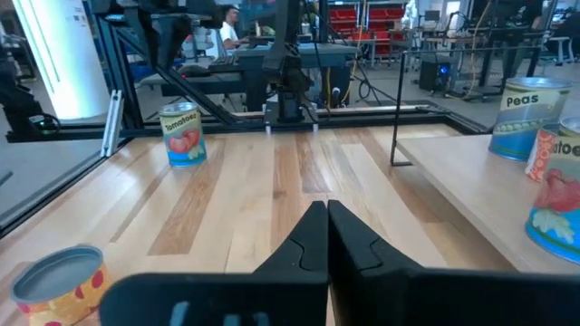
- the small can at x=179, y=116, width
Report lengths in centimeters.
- Probably around 6.3 centimeters.
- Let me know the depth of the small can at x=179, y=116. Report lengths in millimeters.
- 486 millimeters, roughly.
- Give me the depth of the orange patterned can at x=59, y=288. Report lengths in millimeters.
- The camera is 244 millimeters from the orange patterned can at x=59, y=288.
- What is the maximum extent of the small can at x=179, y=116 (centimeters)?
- I'd put the small can at x=179, y=116 at 11.0 centimeters.
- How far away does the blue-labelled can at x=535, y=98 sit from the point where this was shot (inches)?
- Close to 14.1 inches.
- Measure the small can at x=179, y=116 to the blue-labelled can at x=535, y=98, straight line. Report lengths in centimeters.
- About 50.3 centimeters.
